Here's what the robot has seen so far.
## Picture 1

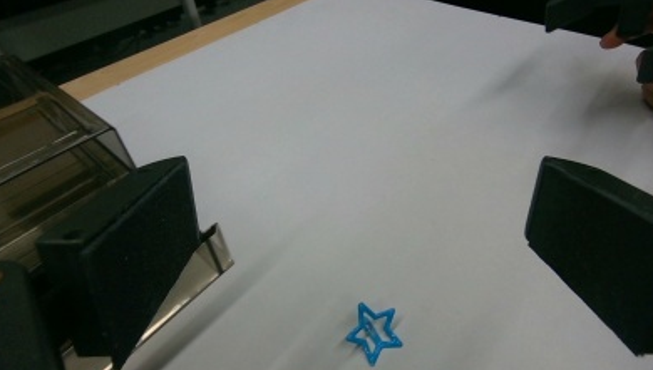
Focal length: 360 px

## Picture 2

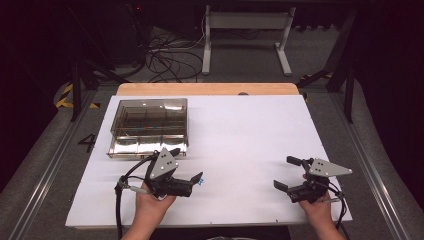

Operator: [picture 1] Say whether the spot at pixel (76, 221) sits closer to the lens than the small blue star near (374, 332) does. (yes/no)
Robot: yes
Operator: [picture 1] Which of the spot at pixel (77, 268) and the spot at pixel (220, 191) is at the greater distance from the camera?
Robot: the spot at pixel (220, 191)
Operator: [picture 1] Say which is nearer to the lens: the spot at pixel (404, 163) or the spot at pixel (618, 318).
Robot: the spot at pixel (618, 318)
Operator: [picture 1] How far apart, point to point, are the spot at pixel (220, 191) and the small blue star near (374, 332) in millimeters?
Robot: about 160 mm
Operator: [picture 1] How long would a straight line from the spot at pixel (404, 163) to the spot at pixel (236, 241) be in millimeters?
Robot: about 144 mm
